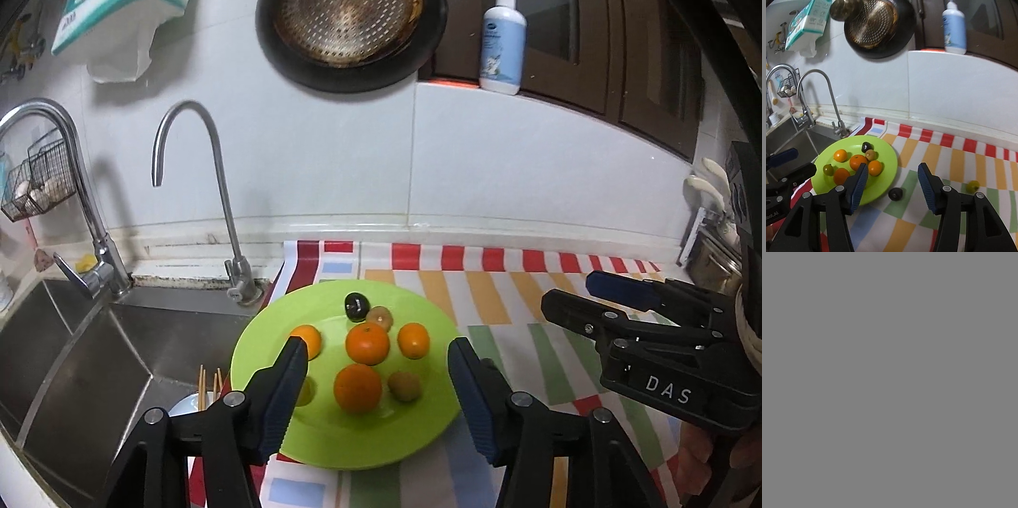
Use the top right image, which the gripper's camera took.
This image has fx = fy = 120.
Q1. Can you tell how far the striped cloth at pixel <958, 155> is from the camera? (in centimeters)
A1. 27.8 cm

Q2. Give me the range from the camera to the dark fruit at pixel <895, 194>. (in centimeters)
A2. 19.1 cm

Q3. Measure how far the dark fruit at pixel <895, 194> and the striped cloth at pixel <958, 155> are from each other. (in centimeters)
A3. 20.0 cm

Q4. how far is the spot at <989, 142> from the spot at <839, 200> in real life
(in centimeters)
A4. 39.0 cm

